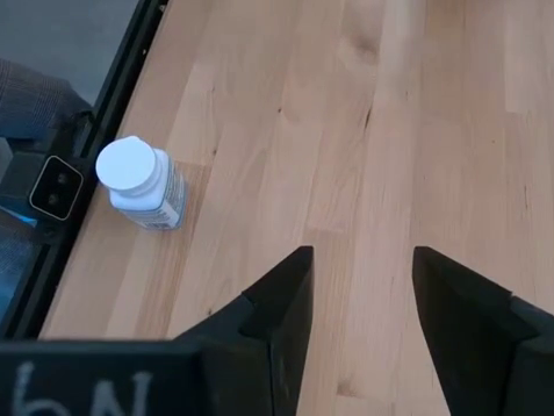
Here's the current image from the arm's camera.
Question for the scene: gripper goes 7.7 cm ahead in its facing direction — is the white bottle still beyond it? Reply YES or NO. YES
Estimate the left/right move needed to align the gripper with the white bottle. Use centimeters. 13.8 cm to the left
